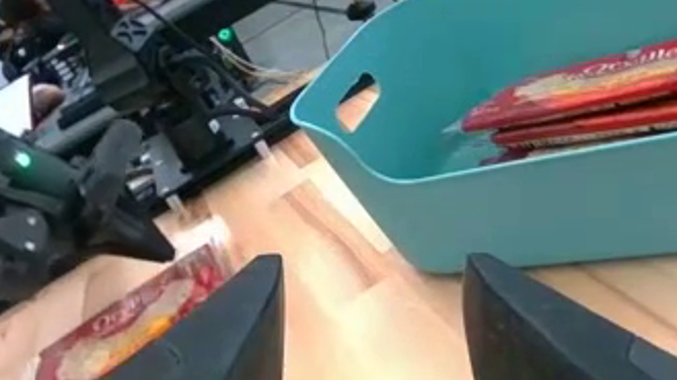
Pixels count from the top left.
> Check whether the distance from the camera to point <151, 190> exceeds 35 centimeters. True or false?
true
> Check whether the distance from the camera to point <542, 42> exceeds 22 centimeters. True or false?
true
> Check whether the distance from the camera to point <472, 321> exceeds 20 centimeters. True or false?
false
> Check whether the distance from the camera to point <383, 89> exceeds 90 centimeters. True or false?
false
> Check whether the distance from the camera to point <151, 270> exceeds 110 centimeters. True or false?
false
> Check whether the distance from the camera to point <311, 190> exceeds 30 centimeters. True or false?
true
